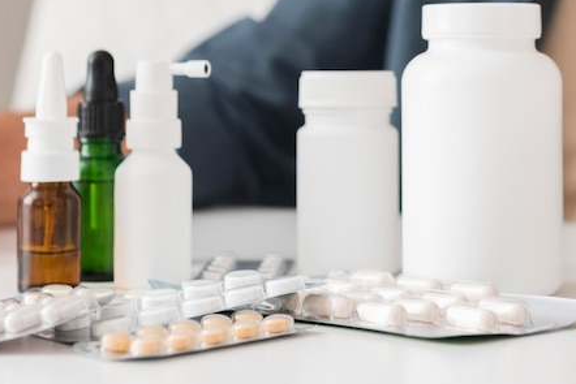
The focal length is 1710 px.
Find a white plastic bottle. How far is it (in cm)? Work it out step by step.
Pixel: (482, 150)
Edges: (477, 4), (498, 288)
Size in pixels = sqrt((498 - 477)^2 + (288 - 4)^2) = 285 px
Physical size ≈ 11.1 cm
Distance = focal length * physical size / size in pixels = 1710 * 11.1 / 285 = 66.6 cm
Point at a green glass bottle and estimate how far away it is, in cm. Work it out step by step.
Pixel: (99, 165)
Edges: (97, 280), (102, 51)
Size in pixels = sqrt((102 - 97)^2 + (280 - 51)^2) = 229 px
Physical size ≈ 9.4 cm
Distance = focal length * physical size / size in pixels = 1710 * 9.4 / 229 = 70.2 cm
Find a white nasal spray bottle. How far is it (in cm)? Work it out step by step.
Pixel: (154, 182)
Edges: (146, 287), (162, 63)
Size in pixels = sqrt((162 - 146)^2 + (287 - 63)^2) = 225 px
Physical size ≈ 8.9 cm
Distance = focal length * physical size / size in pixels = 1710 * 8.9 / 225 = 67.6 cm
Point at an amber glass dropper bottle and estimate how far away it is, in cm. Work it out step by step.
Pixel: (50, 188)
Edges: (44, 284), (52, 52)
Size in pixels = sqrt((52 - 44)^2 + (284 - 52)^2) = 232 px
Physical size ≈ 9.1 cm
Distance = focal length * physical size / size in pixels = 1710 * 9.1 / 232 = 67.1 cm
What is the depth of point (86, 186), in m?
0.70
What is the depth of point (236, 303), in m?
0.61
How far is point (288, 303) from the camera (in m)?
0.64
